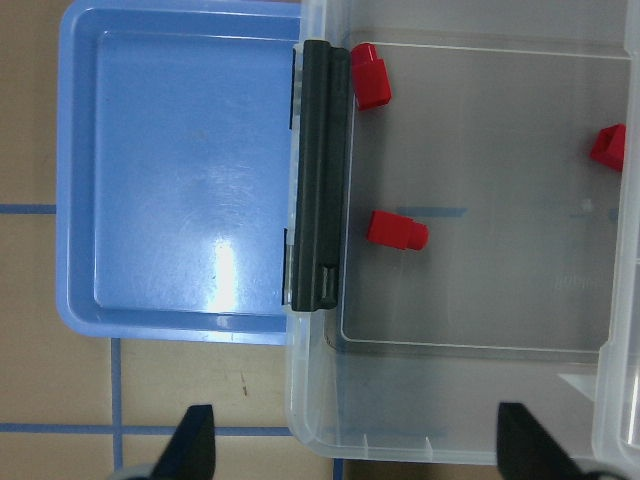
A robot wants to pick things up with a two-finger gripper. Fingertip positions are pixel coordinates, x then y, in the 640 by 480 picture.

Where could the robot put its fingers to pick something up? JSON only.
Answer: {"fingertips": [[388, 256], [402, 206]]}

